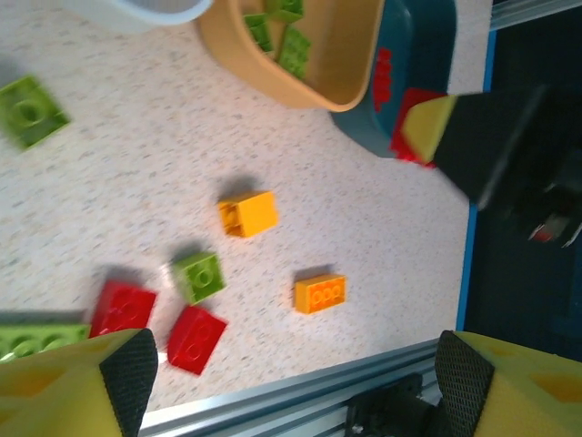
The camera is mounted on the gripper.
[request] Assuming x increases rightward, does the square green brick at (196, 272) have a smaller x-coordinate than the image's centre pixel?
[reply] Yes.
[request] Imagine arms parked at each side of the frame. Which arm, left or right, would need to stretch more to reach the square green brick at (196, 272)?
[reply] Right.
